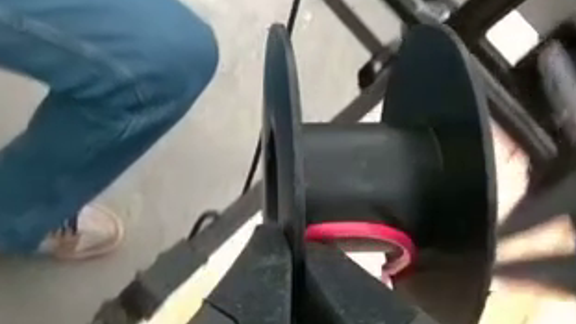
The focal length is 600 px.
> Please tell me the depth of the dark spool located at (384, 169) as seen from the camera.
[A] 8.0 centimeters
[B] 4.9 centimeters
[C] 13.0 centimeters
C
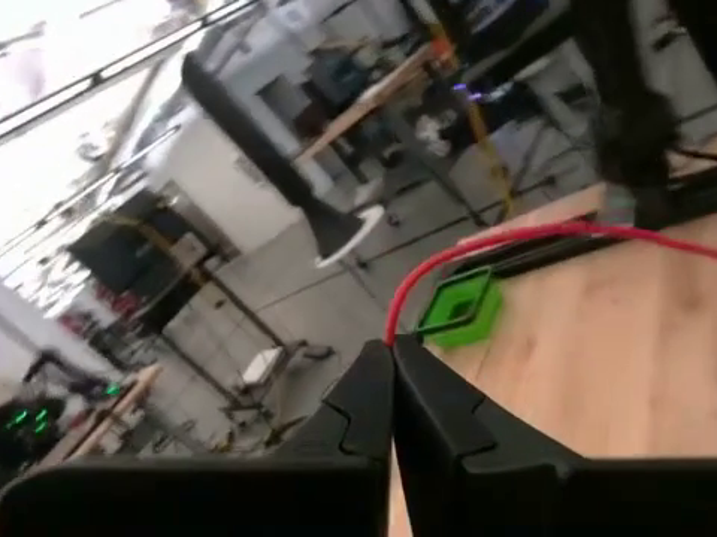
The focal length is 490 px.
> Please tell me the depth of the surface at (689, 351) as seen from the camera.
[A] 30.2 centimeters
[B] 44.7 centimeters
B
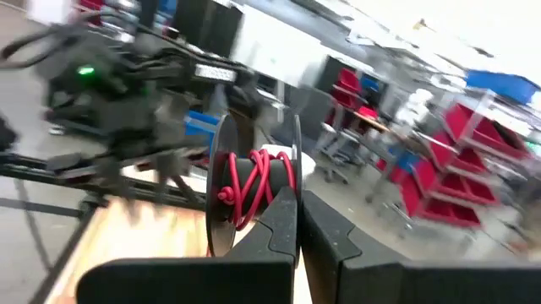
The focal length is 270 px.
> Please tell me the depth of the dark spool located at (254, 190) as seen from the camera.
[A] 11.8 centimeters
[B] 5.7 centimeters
A
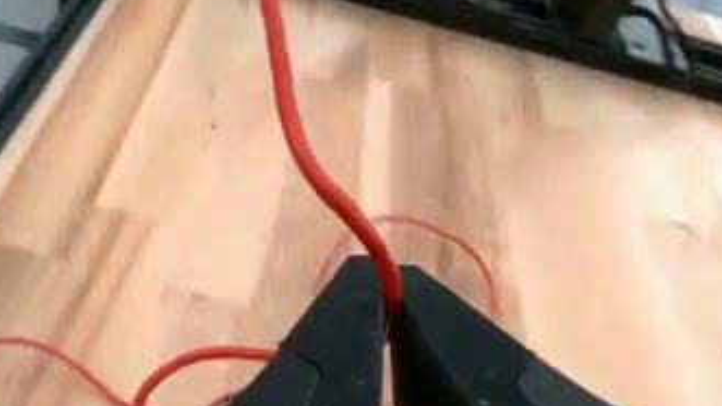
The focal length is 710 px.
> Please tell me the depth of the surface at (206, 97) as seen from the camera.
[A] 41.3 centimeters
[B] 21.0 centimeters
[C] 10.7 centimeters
A
